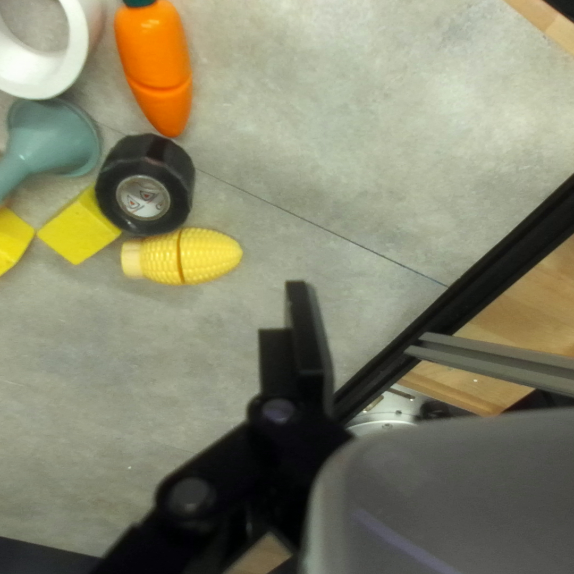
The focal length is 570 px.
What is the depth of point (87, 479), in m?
0.646
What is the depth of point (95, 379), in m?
0.516
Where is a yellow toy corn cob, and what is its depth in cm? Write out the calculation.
Location: (190, 255)
Edge pixels: (121, 259), (241, 253)
Apparent size = √((241 - 121)² + (259 - 253)²) = 120 px
Actual size ≈ 8.0 cm
Depth = focal length · actual size / apparent size = 570 · 8.0 / 120 = 38.0 cm
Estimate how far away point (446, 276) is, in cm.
41.5
